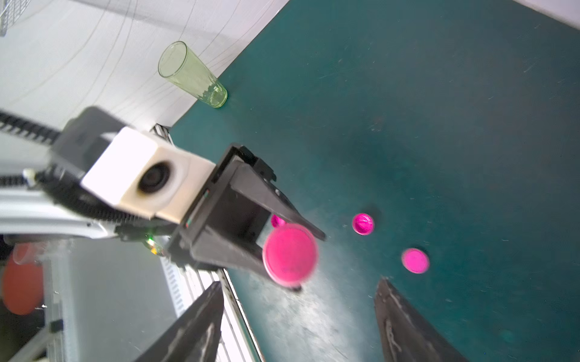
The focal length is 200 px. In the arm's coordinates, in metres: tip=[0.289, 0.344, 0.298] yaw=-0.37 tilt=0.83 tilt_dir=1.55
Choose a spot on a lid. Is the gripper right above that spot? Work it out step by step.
Lid: at (290, 254)
Where the gripper would land: (353, 258)
Error right in the picture ~ -0.009 m
Error up in the picture ~ 0.015 m
Picture right, in the arm's axes = (cos(yaw), sin(yaw)) = (cos(-0.37), sin(-0.37)) = (0.932, -0.362)
Picture up, in the arm's axes = (-sin(yaw), cos(yaw)) = (0.362, 0.932)
Move = error right * picture right + error up * picture up = -0.009 * (0.932, -0.362) + 0.015 * (0.362, 0.932) = (-0.003, 0.017) m
New position = tip + move = (0.289, 0.344) + (-0.003, 0.017) = (0.286, 0.361) m
Length of the move = sqrt((-0.003)**2 + 0.017**2) = 0.017 m
Lined up (within 0.02 m)? 0.017 < 0.02, so yes
